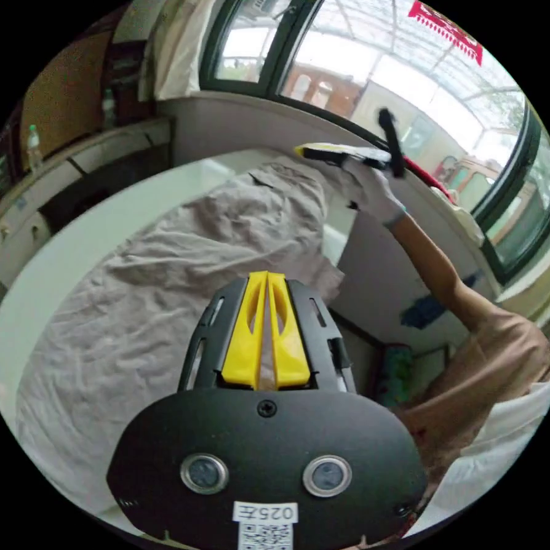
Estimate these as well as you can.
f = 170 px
- Tell me the distance from the viewpoint to the spot at (202,293).
A) 0.744 m
B) 0.434 m
C) 0.252 m
D) 0.147 m
- C
- Tell me the distance from the viewpoint to the spot at (277,259).
A) 0.310 m
B) 0.148 m
- A
- Tell me the distance from the viewpoint to the spot at (185,277).
A) 0.065 m
B) 0.498 m
C) 0.129 m
D) 0.253 m
- D
- Tell me the distance from the viewpoint to the spot at (138,371).
A) 1.733 m
B) 0.362 m
C) 0.165 m
D) 0.792 m
- C
- Tell me the distance from the viewpoint to the spot at (139,392).
A) 0.100 m
B) 0.151 m
- B
